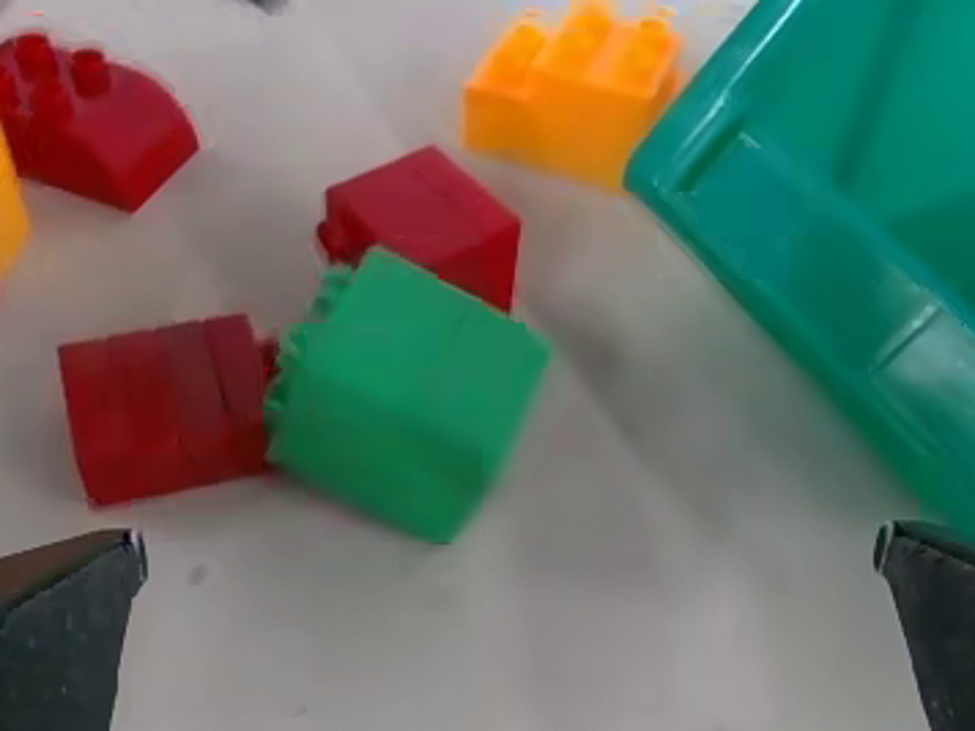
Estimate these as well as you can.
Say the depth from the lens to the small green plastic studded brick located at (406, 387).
18.2 centimetres
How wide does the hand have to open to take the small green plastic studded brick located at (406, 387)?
4.2 centimetres
